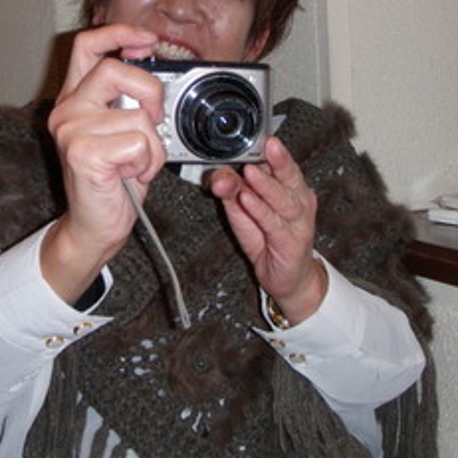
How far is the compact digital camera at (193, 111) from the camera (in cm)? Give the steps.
Opposite edges: (132, 65), (267, 65)
Physical size: about 8.4 cm
Size in the image = 267 - 132 = 135 px
Focal length: about 1170 px
Depth = focal length * physical size / size in the image = 1170 * 8.4 / 135 = 72.8 cm
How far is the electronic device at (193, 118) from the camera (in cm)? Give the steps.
Opposite edges: (132, 65), (267, 65)
Physical size: about 8.4 cm
Size in the image = 267 - 132 = 135 px
Depth = focal length * physical size / size in the image = 1170 * 8.4 / 135 = 72.8 cm
